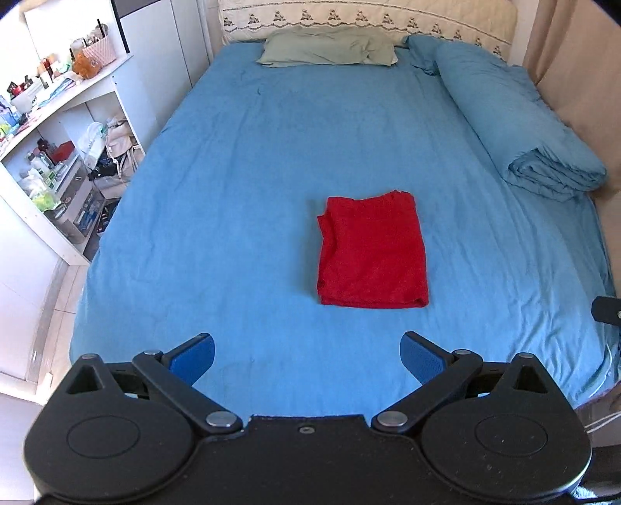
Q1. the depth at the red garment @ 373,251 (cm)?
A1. It's 59.3 cm away.

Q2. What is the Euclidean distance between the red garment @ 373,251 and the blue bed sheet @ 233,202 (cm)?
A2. Roughly 35.1 cm.

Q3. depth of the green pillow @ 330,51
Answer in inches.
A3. I'd say 42.2 in.

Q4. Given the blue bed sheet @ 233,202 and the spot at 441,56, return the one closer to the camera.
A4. That's the blue bed sheet @ 233,202.

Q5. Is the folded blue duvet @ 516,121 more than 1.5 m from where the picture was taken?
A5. no

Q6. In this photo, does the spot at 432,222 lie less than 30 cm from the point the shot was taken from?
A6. no

